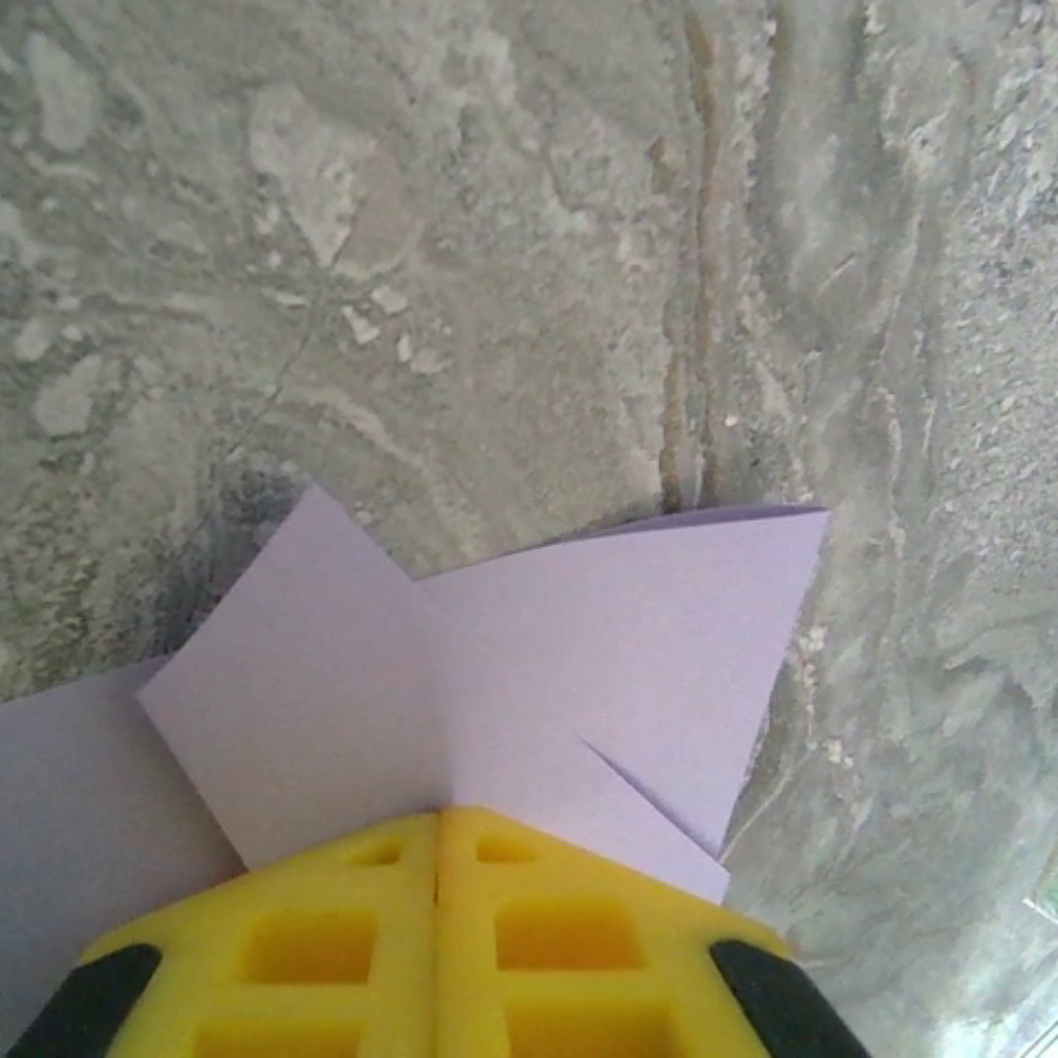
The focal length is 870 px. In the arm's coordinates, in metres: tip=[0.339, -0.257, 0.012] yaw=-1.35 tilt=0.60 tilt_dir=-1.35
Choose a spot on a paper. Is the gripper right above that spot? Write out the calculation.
Paper: at (5, 832)
Going straight down, the gripper lands at: (427, 854)
Gap right in the picture ≈ -0.038 m
Gap up in the picture ≈ 0.025 m
Picture right, in the arm's axes = (cos(yaw), sin(yaw)) = (cos(-1.35), sin(-1.35)) = (0.219, -0.976)
Picture up, in the arm's axes = (-sin(yaw), cos(yaw)) = (0.976, 0.219)
Move = gap right × picture right + gap up × picture up = -0.038 × (0.219, -0.976) + 0.025 × (0.976, 0.219) = (0.016, 0.043) m
Target = tip + move = (0.339, -0.257) + (0.016, 0.043) = (0.355, -0.214) m
Length of the move = √(0.016² + 0.043²) = 0.046 m
Lined up (within 0.02 m)? 0.046 ≥ 0.02, so no
